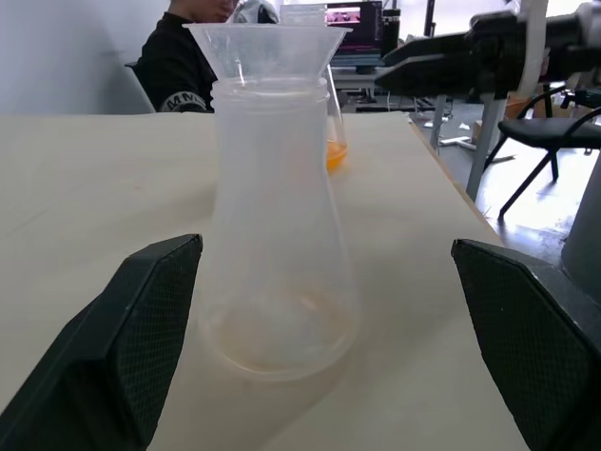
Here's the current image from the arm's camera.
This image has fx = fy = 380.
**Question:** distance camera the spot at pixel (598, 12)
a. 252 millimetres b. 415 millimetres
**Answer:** a

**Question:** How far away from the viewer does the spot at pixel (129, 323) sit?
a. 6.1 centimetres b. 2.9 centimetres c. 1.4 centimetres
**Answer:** a

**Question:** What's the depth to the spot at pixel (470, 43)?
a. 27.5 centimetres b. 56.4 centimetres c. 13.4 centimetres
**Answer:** a

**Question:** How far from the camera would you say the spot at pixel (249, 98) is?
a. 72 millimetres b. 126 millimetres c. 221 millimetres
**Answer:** b

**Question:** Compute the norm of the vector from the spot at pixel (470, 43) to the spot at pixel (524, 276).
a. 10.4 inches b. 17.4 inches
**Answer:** a

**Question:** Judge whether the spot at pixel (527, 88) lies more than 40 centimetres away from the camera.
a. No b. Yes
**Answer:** a

